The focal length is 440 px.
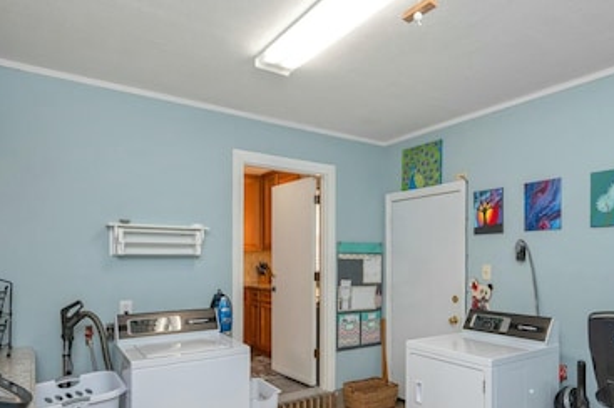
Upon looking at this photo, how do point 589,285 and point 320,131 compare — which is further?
point 320,131

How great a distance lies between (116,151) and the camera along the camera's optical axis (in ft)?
10.5

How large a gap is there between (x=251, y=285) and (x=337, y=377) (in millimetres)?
2324

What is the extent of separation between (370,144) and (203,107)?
158 cm

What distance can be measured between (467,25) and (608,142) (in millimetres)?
1198

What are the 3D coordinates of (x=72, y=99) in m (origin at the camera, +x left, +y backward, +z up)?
(1.44, -3.13, 0.62)

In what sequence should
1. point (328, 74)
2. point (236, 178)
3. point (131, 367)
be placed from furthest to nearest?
point (236, 178), point (328, 74), point (131, 367)

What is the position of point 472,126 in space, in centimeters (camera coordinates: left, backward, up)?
(-134, -347, 61)

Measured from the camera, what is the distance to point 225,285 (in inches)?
135

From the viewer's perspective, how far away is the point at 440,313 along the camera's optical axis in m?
3.51

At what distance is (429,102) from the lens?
328 centimetres

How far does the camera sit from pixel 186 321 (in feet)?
9.96

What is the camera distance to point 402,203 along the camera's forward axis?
4.05 meters

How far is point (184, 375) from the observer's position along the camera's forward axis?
236 cm

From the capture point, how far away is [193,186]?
341cm

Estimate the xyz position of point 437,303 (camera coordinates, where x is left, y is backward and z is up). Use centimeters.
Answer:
(-113, -355, -86)

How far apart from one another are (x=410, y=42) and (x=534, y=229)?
1.52 metres

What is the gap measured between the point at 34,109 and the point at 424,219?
285cm

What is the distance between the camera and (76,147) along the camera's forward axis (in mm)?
3097

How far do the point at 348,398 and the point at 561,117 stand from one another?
2.79 meters

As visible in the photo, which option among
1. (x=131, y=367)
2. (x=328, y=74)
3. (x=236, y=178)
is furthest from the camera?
(x=236, y=178)
